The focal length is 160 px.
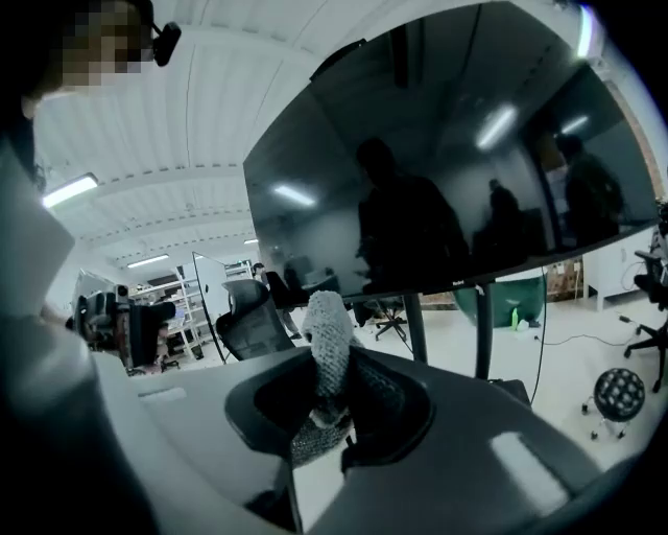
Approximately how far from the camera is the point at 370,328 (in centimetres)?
241.1

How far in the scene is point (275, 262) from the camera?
0.564 m

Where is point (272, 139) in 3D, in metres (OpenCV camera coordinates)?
(-0.233, -0.477, 0.467)

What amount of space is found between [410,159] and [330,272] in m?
0.318

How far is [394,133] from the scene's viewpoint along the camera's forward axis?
10.14 inches

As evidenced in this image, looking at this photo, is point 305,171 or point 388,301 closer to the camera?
point 305,171

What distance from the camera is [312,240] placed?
1.430ft

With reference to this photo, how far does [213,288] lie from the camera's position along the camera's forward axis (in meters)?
1.732

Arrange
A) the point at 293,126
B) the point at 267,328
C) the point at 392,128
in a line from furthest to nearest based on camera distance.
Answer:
the point at 267,328 > the point at 293,126 > the point at 392,128

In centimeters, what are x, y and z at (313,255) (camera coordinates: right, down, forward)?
(-6.3, -3.6, 44.2)

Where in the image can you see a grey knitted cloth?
(331, 338)

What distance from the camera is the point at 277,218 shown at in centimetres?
51.4

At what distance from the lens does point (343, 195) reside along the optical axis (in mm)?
355

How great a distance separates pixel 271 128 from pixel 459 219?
2.254 ft

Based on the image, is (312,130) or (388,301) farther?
(388,301)

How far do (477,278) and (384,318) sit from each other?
2.591m

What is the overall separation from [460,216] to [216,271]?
8.770 feet

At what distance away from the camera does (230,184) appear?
216.2 cm
